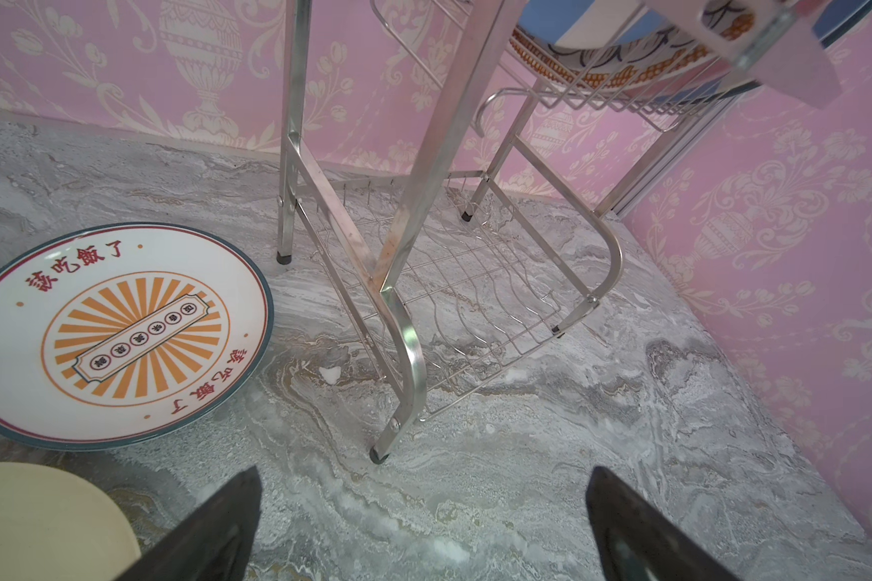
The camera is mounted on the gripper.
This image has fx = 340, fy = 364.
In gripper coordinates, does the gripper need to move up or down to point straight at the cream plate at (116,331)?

down

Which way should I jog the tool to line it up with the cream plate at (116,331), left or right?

left

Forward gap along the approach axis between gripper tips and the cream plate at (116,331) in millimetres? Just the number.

174

